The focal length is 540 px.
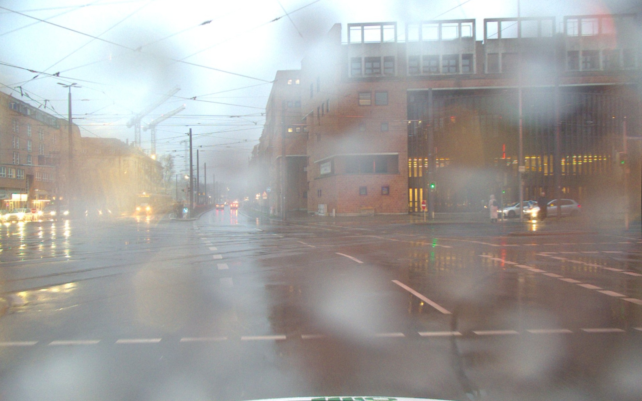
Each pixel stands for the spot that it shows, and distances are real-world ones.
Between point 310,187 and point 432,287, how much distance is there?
6481 centimetres

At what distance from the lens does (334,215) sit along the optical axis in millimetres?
59483

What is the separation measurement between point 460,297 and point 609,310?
2126mm

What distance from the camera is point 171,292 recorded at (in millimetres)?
9386

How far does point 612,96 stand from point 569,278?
106ft

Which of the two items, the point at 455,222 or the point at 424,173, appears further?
the point at 424,173

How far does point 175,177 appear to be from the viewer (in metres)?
49.4

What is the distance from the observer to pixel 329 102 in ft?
203

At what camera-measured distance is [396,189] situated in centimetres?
5867

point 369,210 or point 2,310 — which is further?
point 369,210

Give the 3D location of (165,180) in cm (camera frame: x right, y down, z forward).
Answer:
(-1461, -148, 4907)

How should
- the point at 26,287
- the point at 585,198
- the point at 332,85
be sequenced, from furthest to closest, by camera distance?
the point at 332,85 > the point at 585,198 > the point at 26,287

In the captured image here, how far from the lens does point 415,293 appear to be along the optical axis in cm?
919

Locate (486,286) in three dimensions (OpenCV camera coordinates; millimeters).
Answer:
(2901, 1546, 9763)

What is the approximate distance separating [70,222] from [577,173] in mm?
49702

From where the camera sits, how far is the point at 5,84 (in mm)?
23382

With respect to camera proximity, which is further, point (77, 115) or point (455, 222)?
point (455, 222)

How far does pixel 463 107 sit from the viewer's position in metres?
56.4

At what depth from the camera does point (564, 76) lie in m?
57.5

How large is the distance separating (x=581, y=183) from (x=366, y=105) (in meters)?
23.4

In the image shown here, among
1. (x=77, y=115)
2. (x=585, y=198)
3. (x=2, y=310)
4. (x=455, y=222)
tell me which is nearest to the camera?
(x=2, y=310)

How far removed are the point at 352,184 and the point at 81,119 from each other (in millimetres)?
35922

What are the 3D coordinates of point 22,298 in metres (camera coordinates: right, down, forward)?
(-5.26, 1.67, 9.35)
